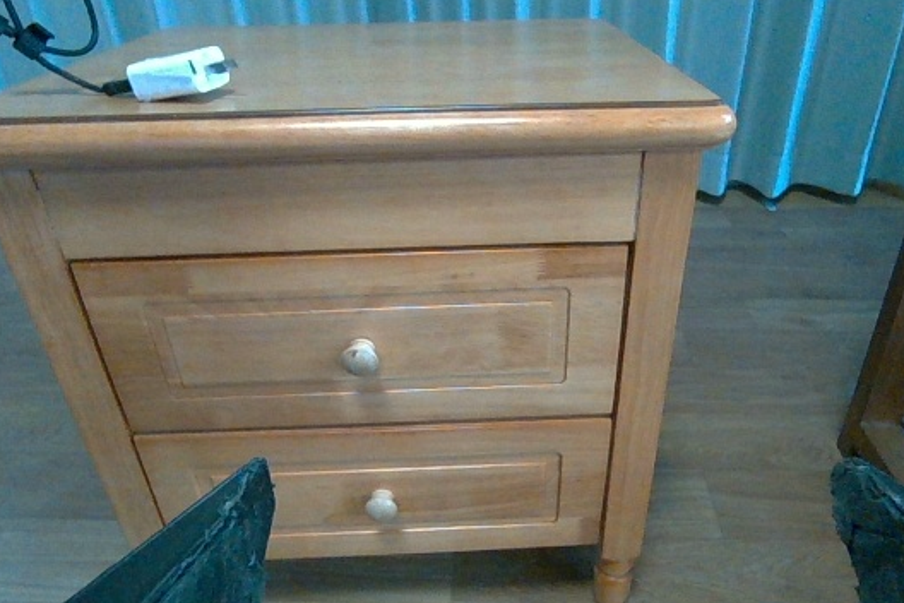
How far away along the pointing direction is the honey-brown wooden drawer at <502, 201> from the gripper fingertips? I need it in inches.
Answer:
13.1
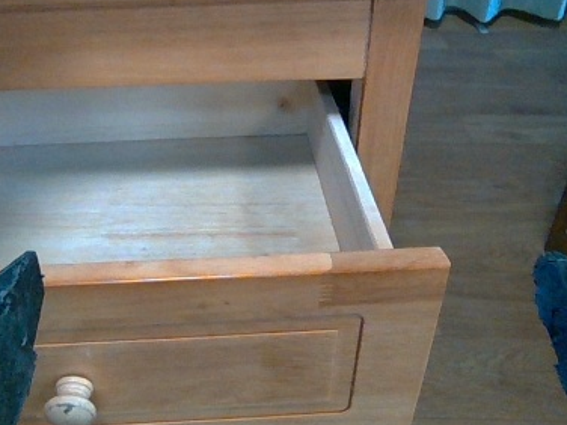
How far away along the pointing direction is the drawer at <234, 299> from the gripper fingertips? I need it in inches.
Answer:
5.0
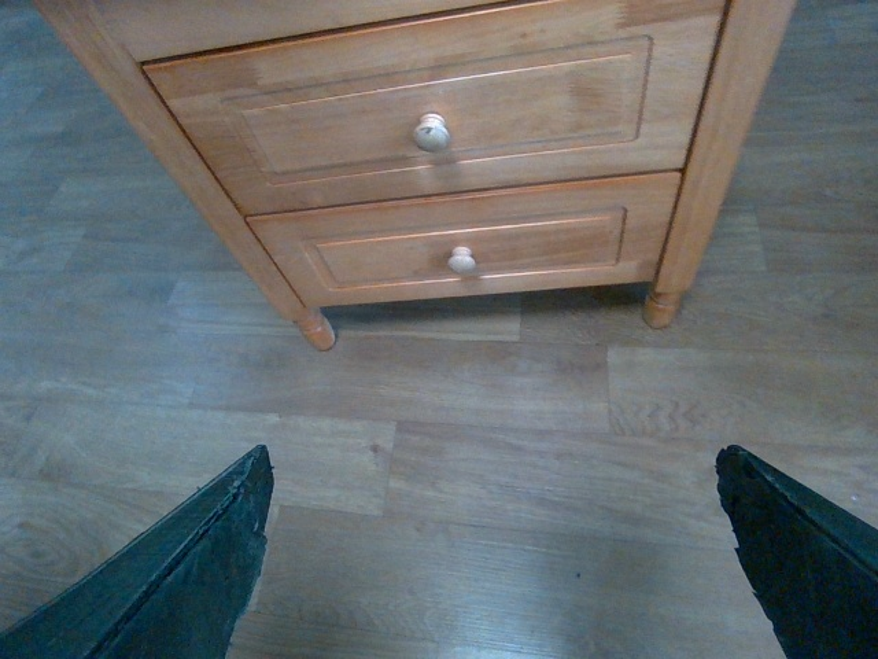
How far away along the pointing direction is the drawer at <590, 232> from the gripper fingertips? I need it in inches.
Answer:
15.2
